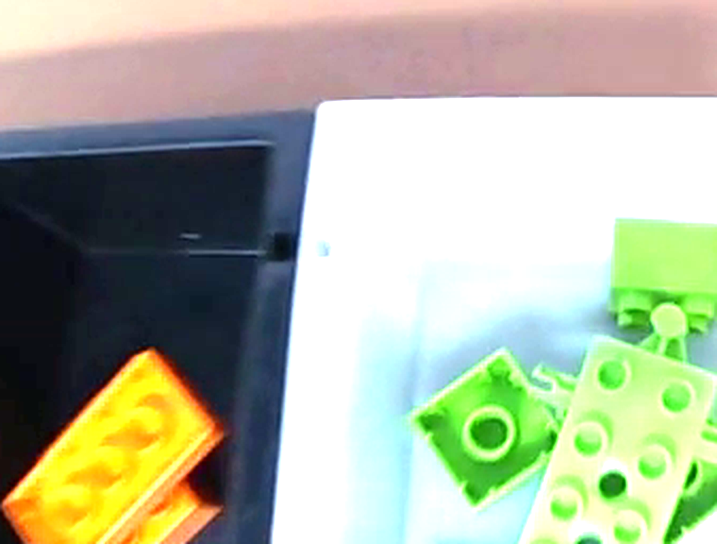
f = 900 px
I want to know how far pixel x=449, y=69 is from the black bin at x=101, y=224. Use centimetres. 12.4cm
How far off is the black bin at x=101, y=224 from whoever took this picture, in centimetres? 27.6cm
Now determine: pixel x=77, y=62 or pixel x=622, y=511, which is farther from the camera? Pixel x=77, y=62
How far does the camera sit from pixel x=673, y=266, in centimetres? 21.8cm
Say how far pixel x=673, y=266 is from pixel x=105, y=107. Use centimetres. 21.6cm
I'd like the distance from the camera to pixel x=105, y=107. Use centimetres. 32.7cm
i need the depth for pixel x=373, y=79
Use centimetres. 29.8cm
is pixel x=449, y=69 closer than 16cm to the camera No
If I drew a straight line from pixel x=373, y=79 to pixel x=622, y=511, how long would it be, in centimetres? 16.8cm
